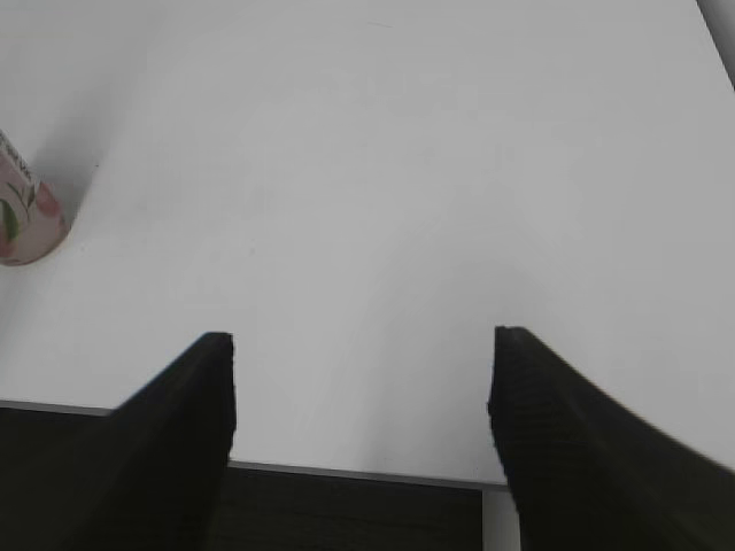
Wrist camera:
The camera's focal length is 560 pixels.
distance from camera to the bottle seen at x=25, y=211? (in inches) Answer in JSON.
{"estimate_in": 15.5}
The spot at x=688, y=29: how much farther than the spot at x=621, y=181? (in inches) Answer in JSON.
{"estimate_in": 3.8}
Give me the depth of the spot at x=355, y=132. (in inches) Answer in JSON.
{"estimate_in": 18.7}
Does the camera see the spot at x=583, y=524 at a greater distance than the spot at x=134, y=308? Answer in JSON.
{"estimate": false}
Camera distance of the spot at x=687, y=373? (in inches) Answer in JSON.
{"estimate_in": 13.7}
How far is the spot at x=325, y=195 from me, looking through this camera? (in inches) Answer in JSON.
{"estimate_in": 17.3}
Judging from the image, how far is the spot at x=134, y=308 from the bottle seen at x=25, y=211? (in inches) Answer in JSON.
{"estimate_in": 4.0}
